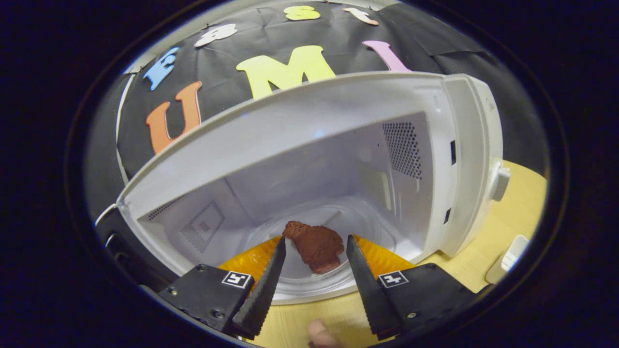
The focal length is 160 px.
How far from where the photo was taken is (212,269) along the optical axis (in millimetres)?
62

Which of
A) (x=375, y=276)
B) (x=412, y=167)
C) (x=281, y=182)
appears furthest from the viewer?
(x=281, y=182)

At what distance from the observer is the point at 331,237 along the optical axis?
222 millimetres

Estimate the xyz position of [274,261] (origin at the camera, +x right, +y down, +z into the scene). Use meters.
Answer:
(-0.028, 0.073, 0.100)

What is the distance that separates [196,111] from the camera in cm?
39.6

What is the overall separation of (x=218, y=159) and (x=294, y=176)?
277mm

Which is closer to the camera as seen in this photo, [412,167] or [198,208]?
[412,167]

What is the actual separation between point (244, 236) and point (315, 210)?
171 mm

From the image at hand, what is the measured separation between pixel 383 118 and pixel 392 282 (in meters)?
0.10

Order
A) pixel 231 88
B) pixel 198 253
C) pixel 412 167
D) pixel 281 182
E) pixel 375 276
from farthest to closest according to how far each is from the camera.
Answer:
pixel 231 88 > pixel 281 182 > pixel 198 253 > pixel 412 167 > pixel 375 276

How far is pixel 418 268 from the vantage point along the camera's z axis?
0.06 metres

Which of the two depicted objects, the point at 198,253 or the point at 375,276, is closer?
the point at 375,276

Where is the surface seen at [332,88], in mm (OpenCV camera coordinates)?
(12, -53, 70)

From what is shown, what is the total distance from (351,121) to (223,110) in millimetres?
515

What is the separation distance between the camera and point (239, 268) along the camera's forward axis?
81mm

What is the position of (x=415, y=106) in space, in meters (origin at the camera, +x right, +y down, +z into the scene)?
(0.074, -0.056, 0.080)

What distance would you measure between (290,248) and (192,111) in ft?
1.93

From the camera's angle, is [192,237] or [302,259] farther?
[302,259]

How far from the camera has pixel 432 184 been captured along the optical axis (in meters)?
0.11

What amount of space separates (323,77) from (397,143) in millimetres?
491

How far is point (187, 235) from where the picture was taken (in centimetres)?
14.8

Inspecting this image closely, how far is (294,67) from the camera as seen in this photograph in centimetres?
43.6

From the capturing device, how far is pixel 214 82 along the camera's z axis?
385mm
